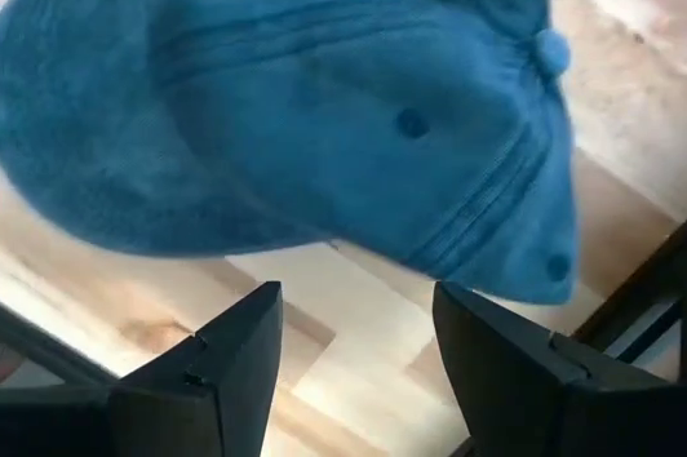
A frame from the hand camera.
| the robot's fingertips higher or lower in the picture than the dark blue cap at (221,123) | lower |
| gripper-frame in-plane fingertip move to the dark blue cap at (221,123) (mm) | left: 41 / up: 40 |
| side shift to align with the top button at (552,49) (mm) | right: 70 |
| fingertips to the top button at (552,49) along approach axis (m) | 0.064 |
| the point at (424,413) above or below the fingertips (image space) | below |
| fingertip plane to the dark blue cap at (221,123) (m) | 0.031 |
